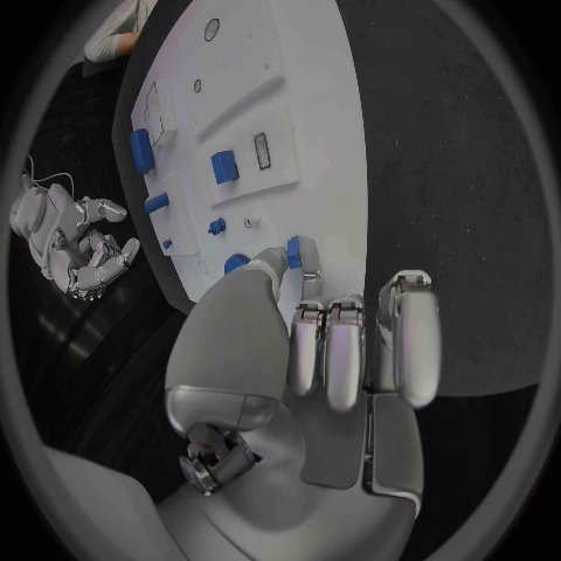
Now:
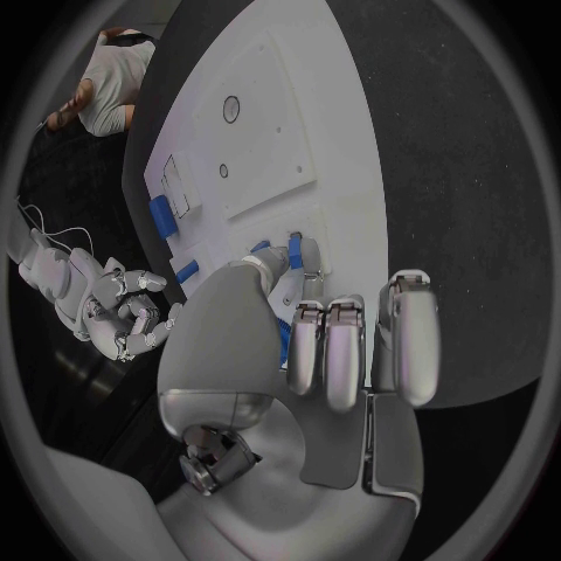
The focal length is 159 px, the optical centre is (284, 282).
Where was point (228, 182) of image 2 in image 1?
[201, 97]
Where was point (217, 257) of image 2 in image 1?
[187, 187]
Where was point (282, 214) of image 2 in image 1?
[248, 120]
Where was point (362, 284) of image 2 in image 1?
[337, 204]
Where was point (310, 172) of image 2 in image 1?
[278, 70]
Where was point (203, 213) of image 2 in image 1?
[178, 139]
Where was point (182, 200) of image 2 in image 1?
[158, 124]
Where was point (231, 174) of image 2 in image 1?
[204, 88]
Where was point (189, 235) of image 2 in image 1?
[164, 168]
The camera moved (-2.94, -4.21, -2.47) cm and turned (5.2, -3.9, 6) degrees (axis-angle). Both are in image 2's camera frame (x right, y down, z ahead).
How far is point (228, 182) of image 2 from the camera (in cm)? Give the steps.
Match in image 1: (201, 97)
Lens distortion: too large to triangulate
Estimated depth ≈ 14.2 cm
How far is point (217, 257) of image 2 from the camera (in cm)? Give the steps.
Match in image 1: (187, 187)
Lens distortion: too large to triangulate
Estimated depth ≈ 21.3 cm
